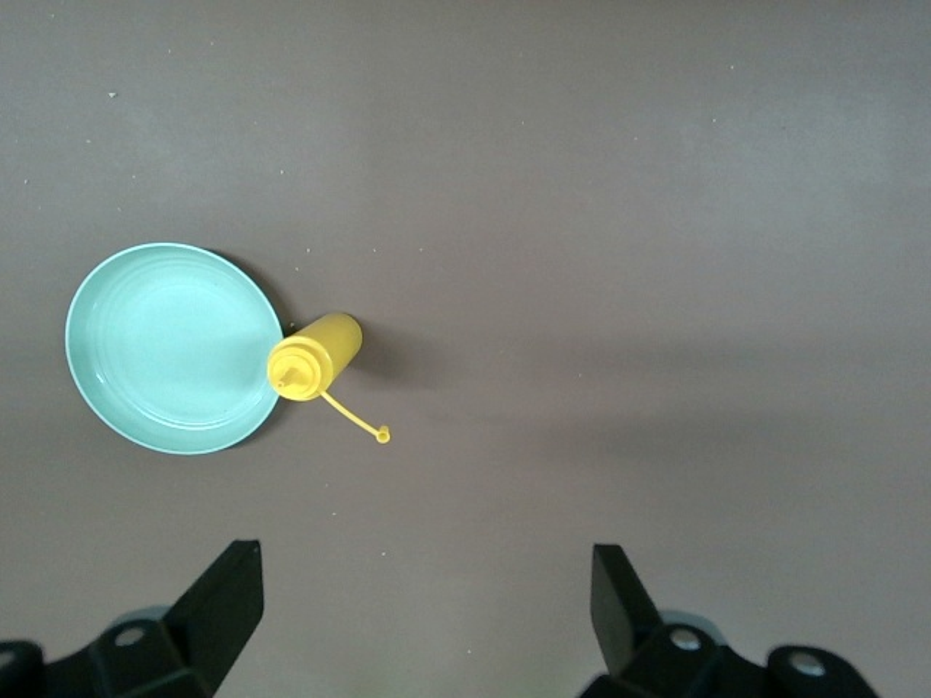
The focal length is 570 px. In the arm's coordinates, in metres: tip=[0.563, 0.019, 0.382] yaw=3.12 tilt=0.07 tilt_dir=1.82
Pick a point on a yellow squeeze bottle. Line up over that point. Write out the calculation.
Yellow squeeze bottle: pixel (309, 359)
Where the gripper would land: (446, 340)
Offset right in the image ≈ -0.092 m
Offset up in the image ≈ 0.013 m (measured in the arm's xy plane; from this camera angle, the point appears below the landing spot)
Image right, in the arm's axes = (cos(yaw), sin(yaw)) = (cos(3.12), sin(3.12)) = (-1.000, 0.022)
Image up, in the arm's axes = (-sin(yaw), cos(yaw)) = (-0.022, -1.000)
Move = offset right × image right + offset up × image up = -0.092 × (-1.000, 0.022) + 0.013 × (-0.022, -1.000) = (0.092, -0.015) m
Target = tip + move = (0.563, 0.019) + (0.092, -0.015) = (0.655, 0.004) m
Distance to move = √(0.092² + (-0.015)²) = 0.093 m
Lined up before moving (within 0.02 m)? 0.093 ≥ 0.02, so no
